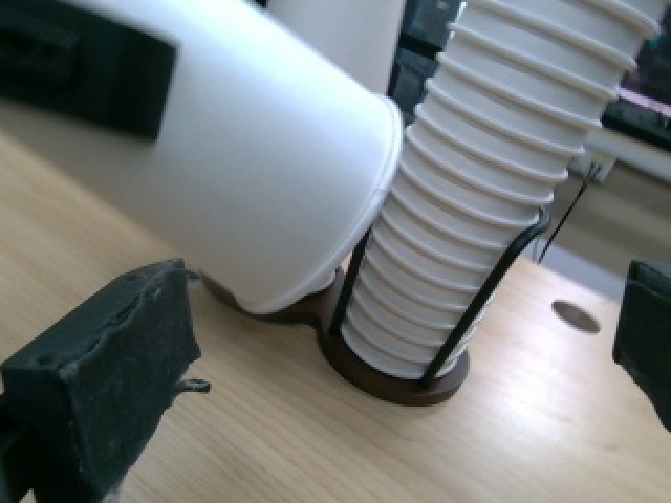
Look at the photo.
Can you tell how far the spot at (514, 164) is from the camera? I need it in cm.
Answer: ~20.3 cm
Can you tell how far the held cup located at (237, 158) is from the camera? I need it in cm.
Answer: ~11.7 cm
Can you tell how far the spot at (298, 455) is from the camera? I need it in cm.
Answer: ~22.5 cm
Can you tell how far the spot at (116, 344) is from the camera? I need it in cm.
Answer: ~6.6 cm
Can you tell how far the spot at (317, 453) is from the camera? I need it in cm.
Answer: ~22.8 cm
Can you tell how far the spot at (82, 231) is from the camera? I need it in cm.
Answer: ~33.3 cm
